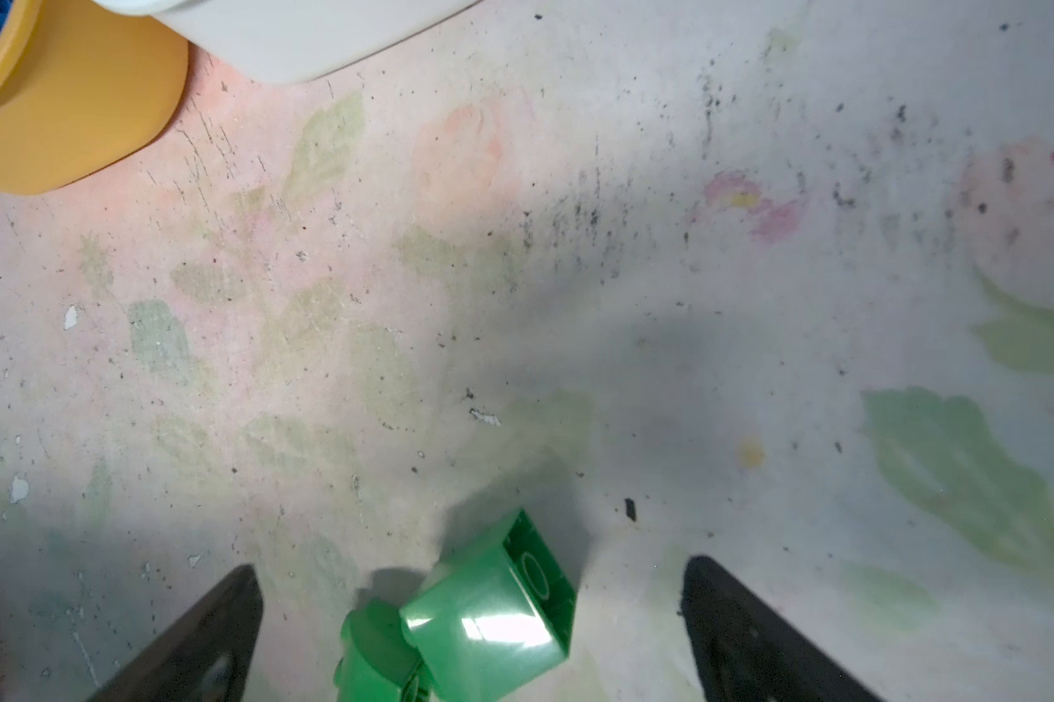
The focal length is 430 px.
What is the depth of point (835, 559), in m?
0.120
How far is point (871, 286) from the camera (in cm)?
12.1
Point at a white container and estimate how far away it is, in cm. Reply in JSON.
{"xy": [288, 4], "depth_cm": 13.2}
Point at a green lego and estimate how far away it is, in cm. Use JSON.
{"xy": [488, 615], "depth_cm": 11.8}
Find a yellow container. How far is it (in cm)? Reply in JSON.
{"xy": [12, 120], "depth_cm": 16.4}
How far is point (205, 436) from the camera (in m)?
0.194
